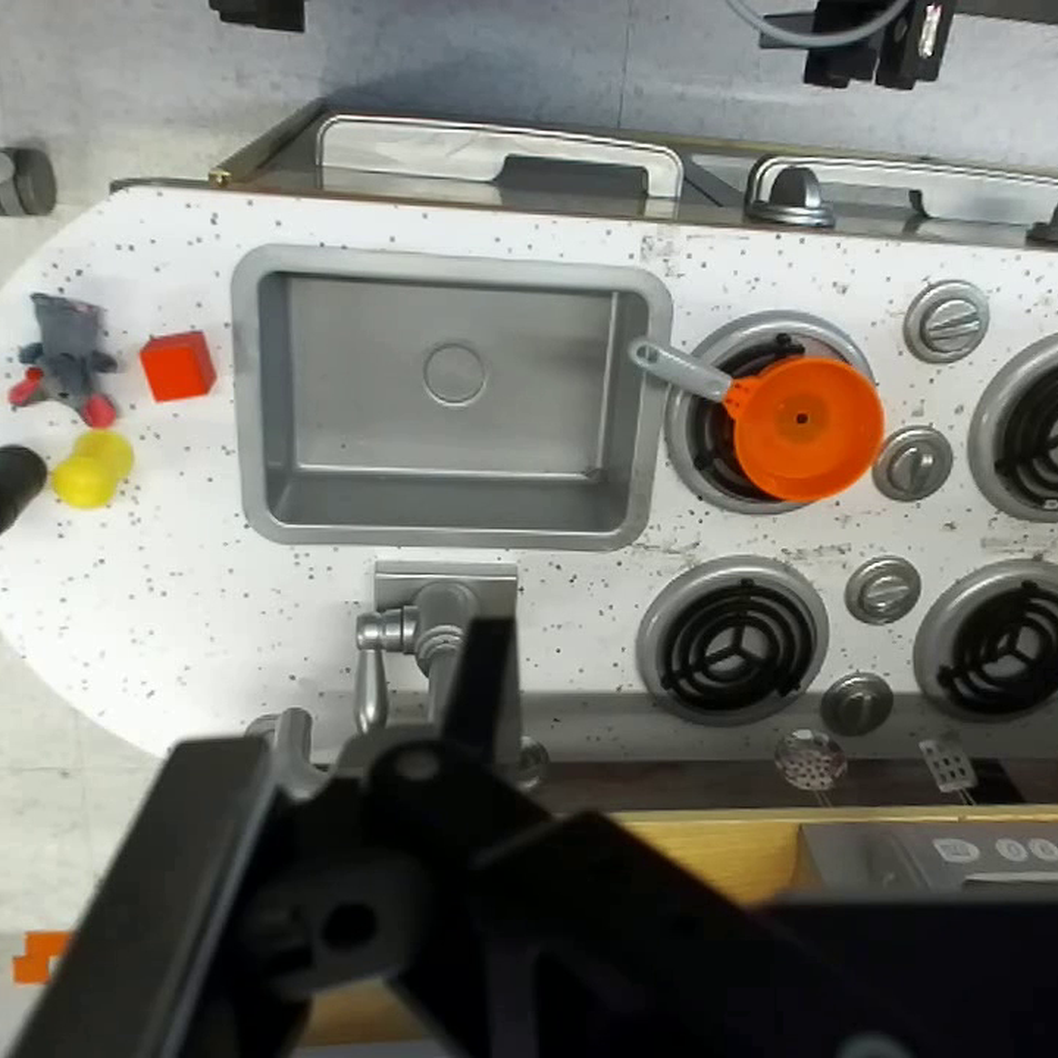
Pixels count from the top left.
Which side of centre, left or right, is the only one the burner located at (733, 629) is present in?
right
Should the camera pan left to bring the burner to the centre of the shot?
no
